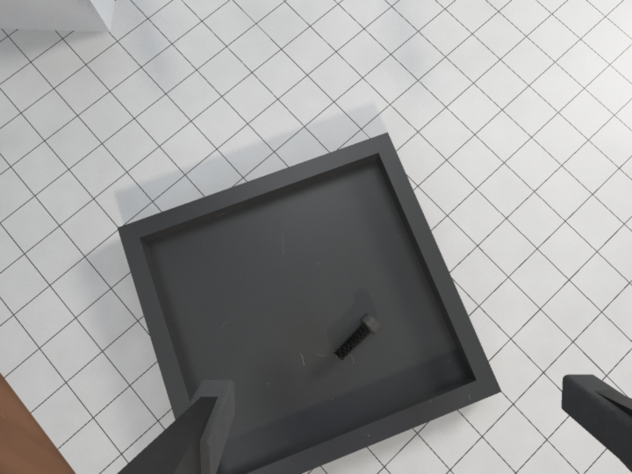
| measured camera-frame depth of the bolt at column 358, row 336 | 0.204 m |
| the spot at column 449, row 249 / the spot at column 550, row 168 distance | 0.063 m |
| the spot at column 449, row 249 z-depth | 0.222 m |
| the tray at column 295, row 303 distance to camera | 0.213 m |
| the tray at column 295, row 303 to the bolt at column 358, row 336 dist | 0.031 m |
